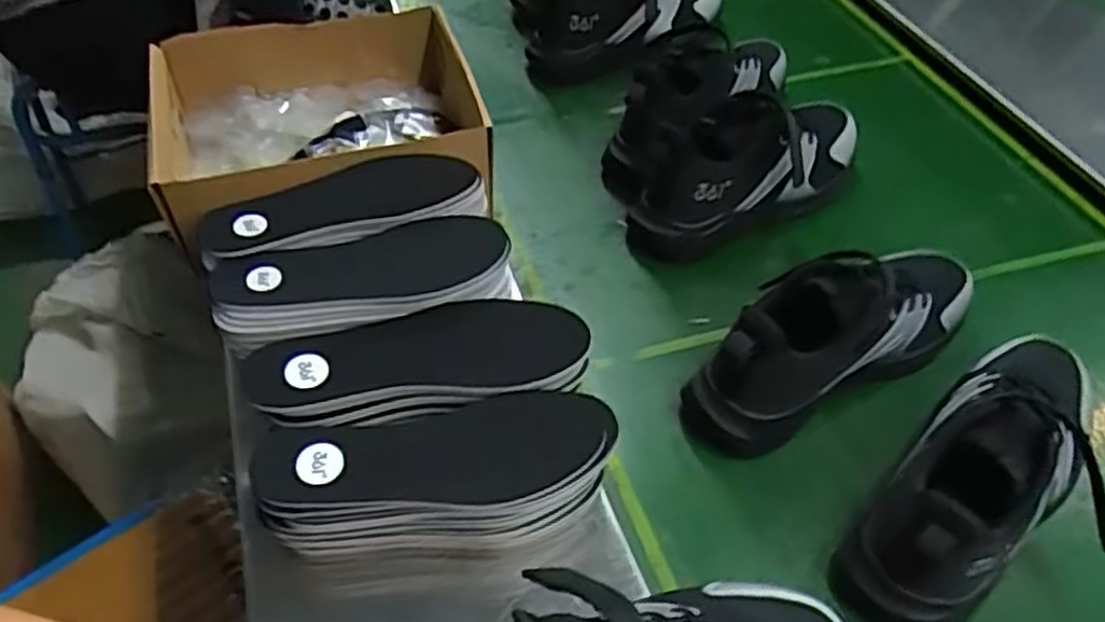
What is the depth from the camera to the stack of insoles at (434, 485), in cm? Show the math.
Edges: (254, 504), (612, 452)
Actual span parallel to the image plane ≈ 22.9 cm
Span in the image = √((612 - 254)² + (504 - 452)²) = 362 px
Focal length ≈ 790 px
Distance = focal length × actual span / span in the image = 790 × 22.9 / 362 = 50.0 cm
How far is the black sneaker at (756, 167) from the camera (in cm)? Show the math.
Edges: (625, 220), (854, 116)
Actual span parallel to the image plane ≈ 23.3 cm
Span in the image = √((854 - 625)² + (220 - 116)²) = 252 px
Distance = focal length × actual span / span in the image = 790 × 23.3 / 252 = 73.0 cm
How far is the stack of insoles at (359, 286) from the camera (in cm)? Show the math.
Edges: (211, 313), (511, 247)
Actual span parallel to the image plane ≈ 21.8 cm
Span in the image = √((511 - 211)² + (313 - 247)²) = 307 px
Distance = focal length × actual span / span in the image = 790 × 21.8 / 307 = 56.1 cm
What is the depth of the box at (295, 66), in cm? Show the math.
Edges: (147, 162), (489, 112)
Actual span parallel to the image plane ≈ 30.3 cm
Span in the image = √((489 - 147)² + (162 - 112)²) = 346 px
Distance = focal length × actual span / span in the image = 790 × 30.3 / 346 = 69.2 cm
